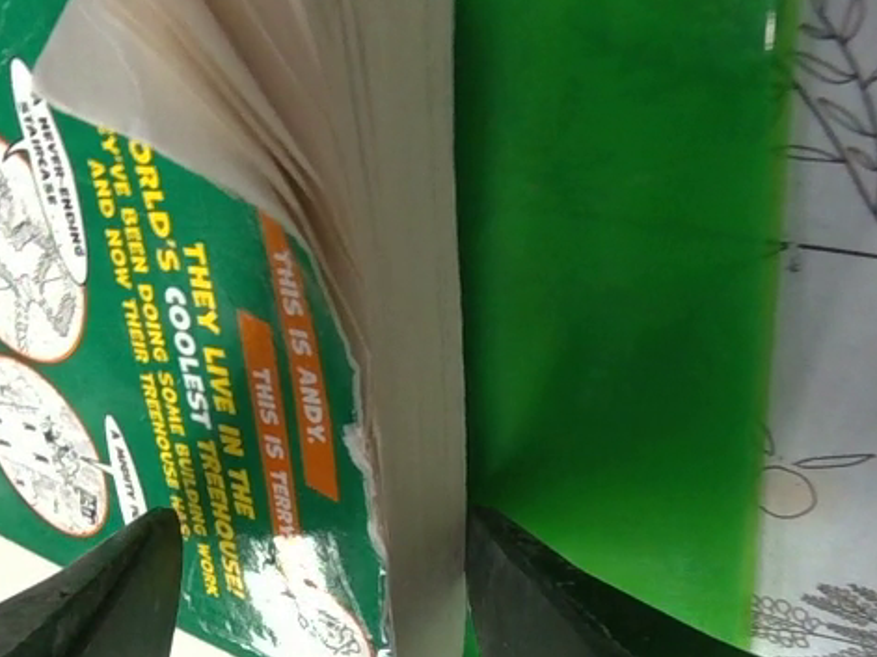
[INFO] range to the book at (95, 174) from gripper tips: 71 mm
